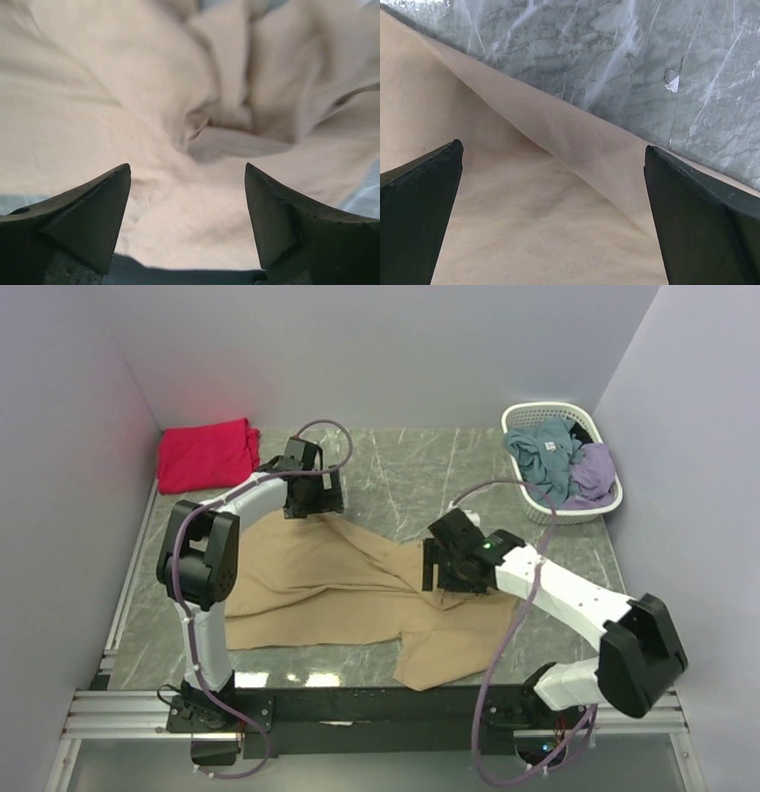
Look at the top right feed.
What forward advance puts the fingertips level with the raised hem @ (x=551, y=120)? 1.2 in
